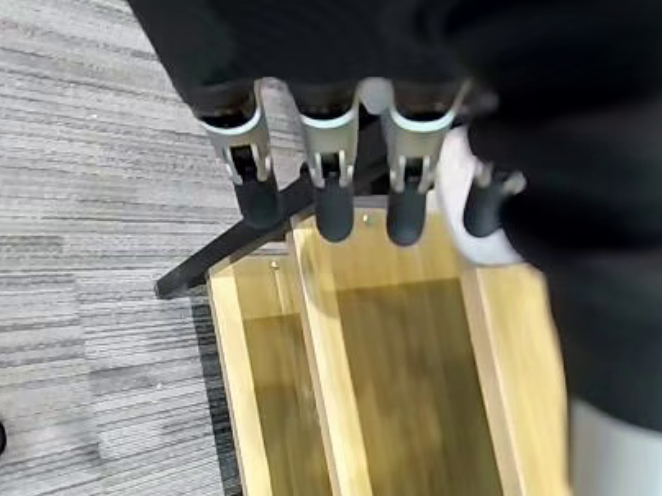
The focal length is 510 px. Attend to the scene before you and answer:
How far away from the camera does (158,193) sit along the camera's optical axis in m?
0.729

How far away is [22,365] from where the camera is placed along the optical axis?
59.0 centimetres

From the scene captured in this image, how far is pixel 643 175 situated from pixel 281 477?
0.616m

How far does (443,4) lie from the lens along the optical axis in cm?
6.4

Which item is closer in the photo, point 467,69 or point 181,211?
point 467,69

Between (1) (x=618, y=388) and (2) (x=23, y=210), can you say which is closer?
(1) (x=618, y=388)

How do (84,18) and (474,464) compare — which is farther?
(84,18)

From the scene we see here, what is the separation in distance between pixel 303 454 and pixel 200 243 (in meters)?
0.319

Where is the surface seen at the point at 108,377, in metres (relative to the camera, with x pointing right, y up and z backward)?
(-0.256, -0.154, -0.632)

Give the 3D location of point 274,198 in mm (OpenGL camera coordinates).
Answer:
(-20, 17, -196)

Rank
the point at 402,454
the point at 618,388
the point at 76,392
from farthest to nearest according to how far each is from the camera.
1. the point at 76,392
2. the point at 402,454
3. the point at 618,388

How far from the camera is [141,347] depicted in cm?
66.0

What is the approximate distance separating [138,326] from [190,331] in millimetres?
63

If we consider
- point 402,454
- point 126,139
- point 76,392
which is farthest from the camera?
point 126,139

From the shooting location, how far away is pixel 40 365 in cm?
59.9

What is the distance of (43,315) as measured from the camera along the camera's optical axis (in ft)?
2.021

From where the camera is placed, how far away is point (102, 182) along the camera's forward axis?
0.694 metres

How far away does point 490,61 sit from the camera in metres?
0.064

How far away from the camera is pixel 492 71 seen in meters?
0.065

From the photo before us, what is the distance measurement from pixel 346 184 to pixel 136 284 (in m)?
0.560

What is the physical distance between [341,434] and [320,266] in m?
0.153

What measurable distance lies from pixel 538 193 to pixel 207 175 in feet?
2.444

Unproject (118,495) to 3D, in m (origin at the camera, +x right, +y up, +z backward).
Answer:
(-0.240, -0.284, -0.598)
